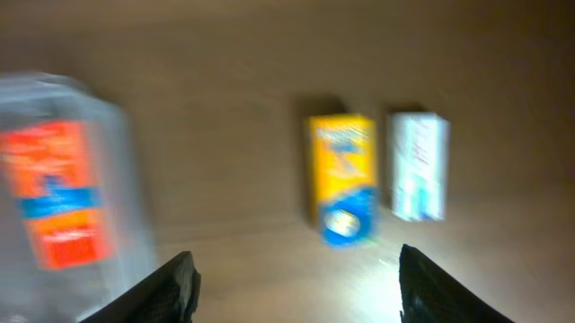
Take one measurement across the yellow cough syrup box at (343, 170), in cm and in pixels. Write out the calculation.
Physical size ≈ 14.4 cm
Edges: (342, 114), (346, 245)
Size in pixels = √((346 − 342)² + (245 − 114)²) = 131 px
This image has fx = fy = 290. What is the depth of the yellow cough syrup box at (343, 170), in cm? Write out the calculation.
Depth = focal length × physical size ÷ size in pixels = 290 × 14.4 ÷ 131 = 31.9 cm
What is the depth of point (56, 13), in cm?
30.8
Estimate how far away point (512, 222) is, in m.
0.388
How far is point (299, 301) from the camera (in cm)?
37.2
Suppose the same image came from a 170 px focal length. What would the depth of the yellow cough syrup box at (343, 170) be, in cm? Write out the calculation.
Depth = focal length × physical size ÷ size in pixels = 170 × 14.4 ÷ 131 = 18.7 cm
